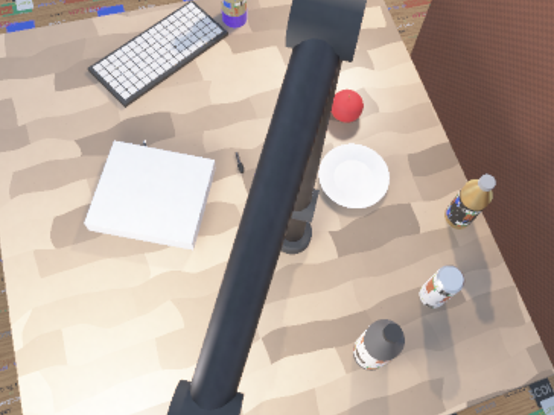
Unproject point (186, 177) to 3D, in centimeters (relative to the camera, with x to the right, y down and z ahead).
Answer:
(-18.3, -6.2, 123.0)

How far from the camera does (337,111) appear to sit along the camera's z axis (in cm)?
129.4

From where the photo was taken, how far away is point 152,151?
4.097 feet

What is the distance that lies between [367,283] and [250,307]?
66.4 cm

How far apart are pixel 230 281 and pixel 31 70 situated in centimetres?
100.5

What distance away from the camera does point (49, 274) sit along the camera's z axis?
46.86 inches

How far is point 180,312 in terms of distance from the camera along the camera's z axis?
46.05 inches

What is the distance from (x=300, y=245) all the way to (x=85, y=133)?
52.5cm

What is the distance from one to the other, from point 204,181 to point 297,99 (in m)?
0.70

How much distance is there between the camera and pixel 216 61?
4.555 ft

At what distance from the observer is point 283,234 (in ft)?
1.88

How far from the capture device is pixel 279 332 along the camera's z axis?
1160mm

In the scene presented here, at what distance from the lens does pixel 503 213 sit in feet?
5.46

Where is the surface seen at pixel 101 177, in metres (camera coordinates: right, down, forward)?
(-0.350, -0.062, 1.224)

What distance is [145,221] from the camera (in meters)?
1.19

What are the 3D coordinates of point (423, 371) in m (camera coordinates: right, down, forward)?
(0.283, 0.317, 1.139)
